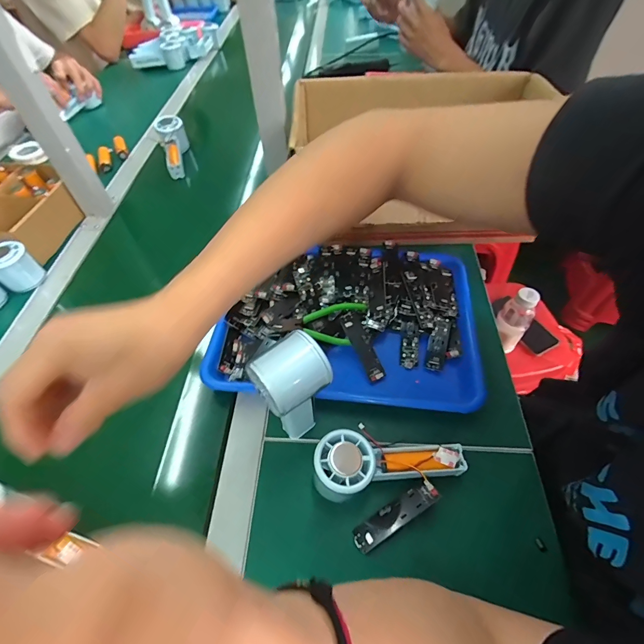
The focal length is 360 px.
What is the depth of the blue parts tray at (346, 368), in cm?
47.8
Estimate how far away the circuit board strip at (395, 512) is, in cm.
34.6
